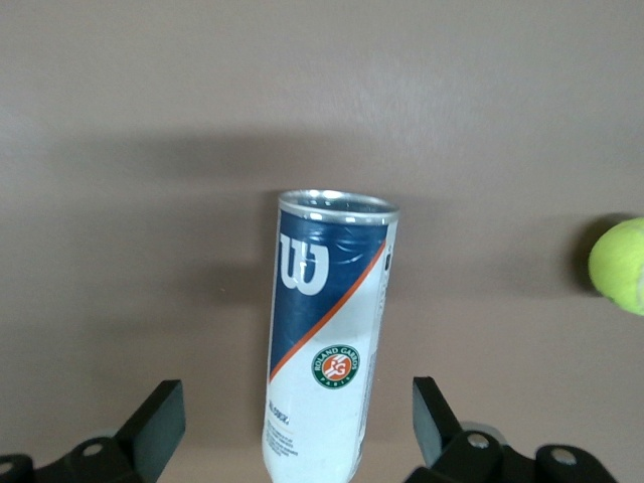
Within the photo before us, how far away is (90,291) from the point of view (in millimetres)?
291

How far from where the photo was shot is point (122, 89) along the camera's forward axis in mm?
254

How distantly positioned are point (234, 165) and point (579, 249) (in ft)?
0.861

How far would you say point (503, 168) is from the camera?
27.5 centimetres

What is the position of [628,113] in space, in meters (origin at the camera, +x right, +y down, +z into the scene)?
(0.210, -0.090, 0.267)

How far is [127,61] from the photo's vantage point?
250 millimetres

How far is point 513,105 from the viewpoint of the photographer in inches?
10.37

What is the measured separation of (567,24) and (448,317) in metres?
0.216

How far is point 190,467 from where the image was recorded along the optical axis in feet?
1.106

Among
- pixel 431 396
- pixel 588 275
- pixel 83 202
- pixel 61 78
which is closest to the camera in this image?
pixel 431 396

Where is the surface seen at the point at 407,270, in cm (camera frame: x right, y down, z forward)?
(6.2, 2.0, 29.4)

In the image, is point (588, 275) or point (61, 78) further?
point (588, 275)

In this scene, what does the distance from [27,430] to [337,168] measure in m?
0.334

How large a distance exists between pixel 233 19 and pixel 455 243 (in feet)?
0.703

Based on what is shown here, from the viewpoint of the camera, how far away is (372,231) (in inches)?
8.53

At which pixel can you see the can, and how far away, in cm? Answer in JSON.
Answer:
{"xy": [328, 336], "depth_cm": 23.0}

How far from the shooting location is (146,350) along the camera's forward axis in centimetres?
30.6

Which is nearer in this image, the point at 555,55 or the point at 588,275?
the point at 555,55
